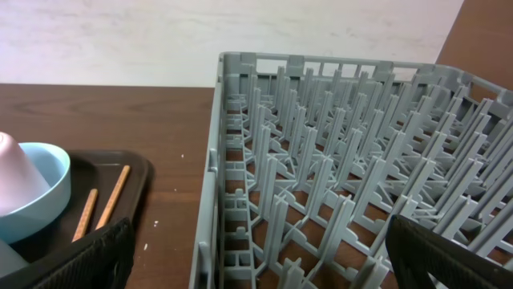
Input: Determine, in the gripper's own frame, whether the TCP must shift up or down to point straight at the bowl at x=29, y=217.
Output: Go down.
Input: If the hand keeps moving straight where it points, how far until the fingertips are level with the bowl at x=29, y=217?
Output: Something like 114 mm.
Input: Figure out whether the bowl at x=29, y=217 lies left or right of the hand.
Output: I'd say left.
